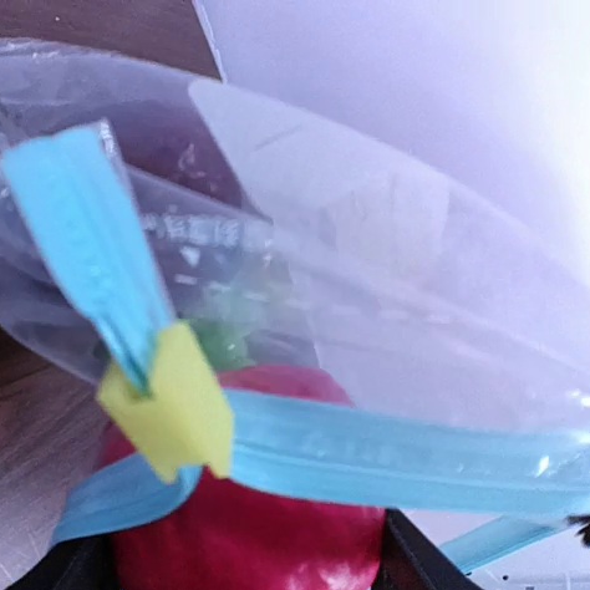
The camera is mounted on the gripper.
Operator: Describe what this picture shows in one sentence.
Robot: It is a close-up of a clear zip bag with a light blue closure and a yellow slider, with a smooth pink-red object at the bottom and a brown wood-like surface and a white surface behind.
Operator: Fingertips to the light blue zipper @ 392,454, what's the distance (m)?
Robot: 0.047 m
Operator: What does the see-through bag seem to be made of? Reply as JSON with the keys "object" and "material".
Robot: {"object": "see-through bag", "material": "plastic"}
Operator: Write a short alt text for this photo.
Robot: A clear plastic bag with a light blue zip strip and a yellow slider, next to a round pink-red object.
